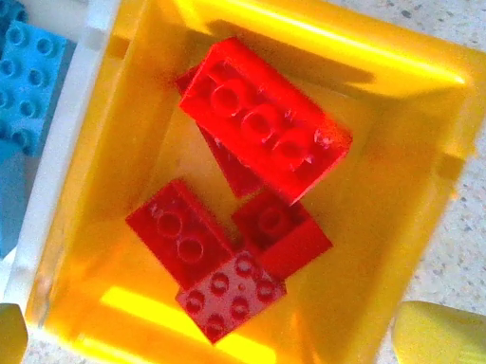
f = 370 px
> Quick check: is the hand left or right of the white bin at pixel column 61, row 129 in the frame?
right
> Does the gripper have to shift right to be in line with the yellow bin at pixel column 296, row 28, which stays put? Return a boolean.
true
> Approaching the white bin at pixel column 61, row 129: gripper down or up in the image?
up
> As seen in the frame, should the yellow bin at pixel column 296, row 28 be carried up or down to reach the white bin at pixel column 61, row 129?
down
